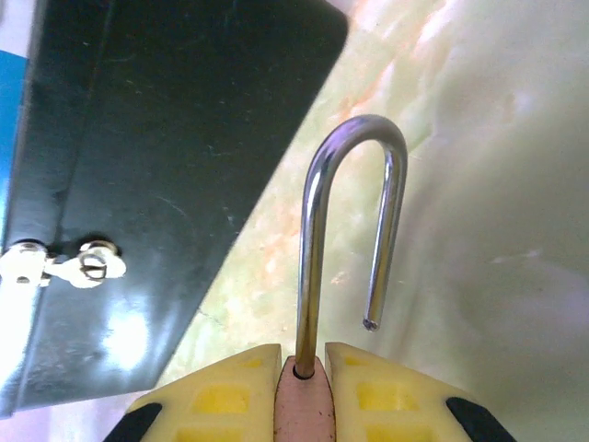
Question: What's farther from the viewpoint: the point at (238, 200) or the point at (531, 387)?
Options: the point at (531, 387) | the point at (238, 200)
Answer: the point at (238, 200)

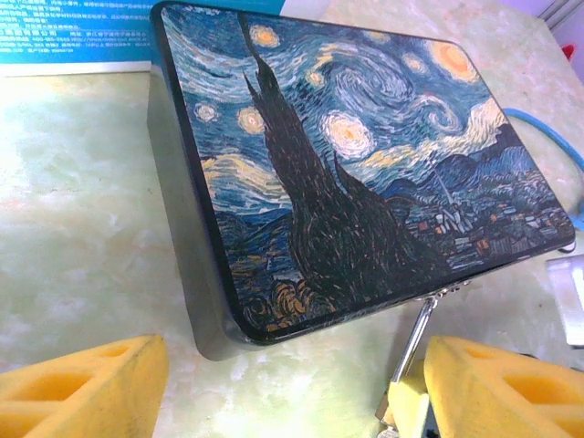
Question: What's farther from the viewpoint: the point at (195, 394) or the point at (547, 309)?
Options: the point at (195, 394) | the point at (547, 309)
Answer: the point at (547, 309)

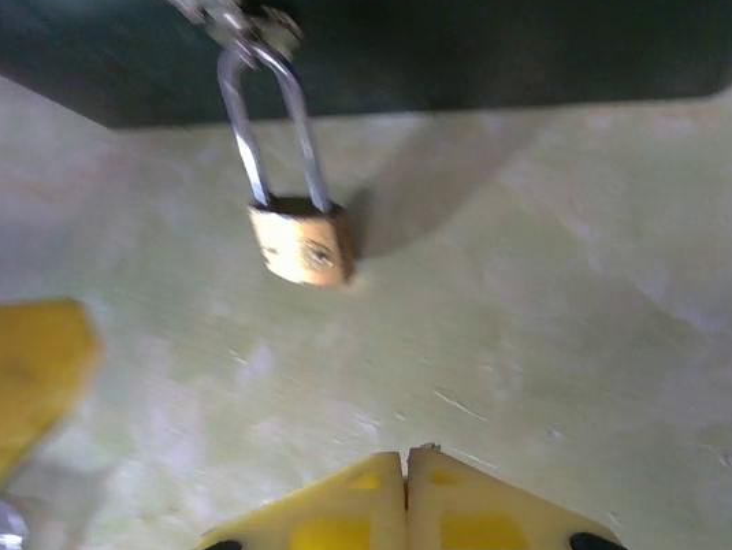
Question: What's farther from the viewpoint: the point at (308, 290) or the point at (646, 407)?
Options: the point at (308, 290) | the point at (646, 407)
Answer: the point at (308, 290)

